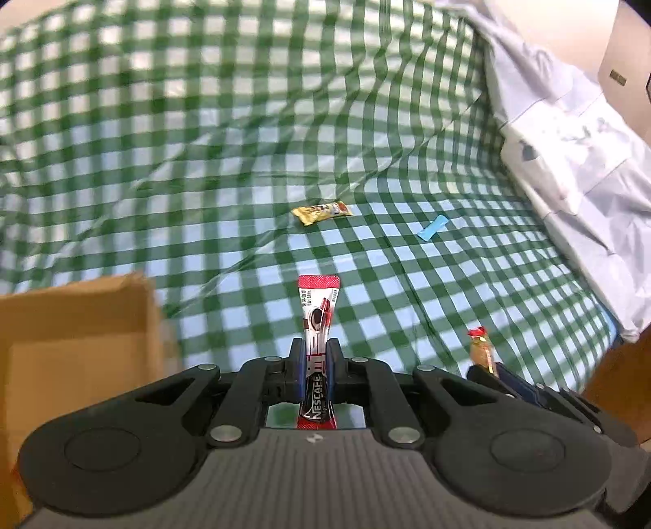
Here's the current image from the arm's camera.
Query: Depth reading at pixel x=352, y=246, in cm? Leave out the unit.
Result: 50.5
Query: Measure pixel x=352, y=246 to pixel x=107, y=147, straight line. [cm] Leave out the unit.
Result: 46.7
Query: How far away from the viewer does pixel x=93, y=209 sit, in cm? Leave out the unit.
Result: 42.2
Query: Which is at a greater distance from the camera, pixel x=471, y=445 or pixel x=521, y=193?
Result: pixel x=521, y=193
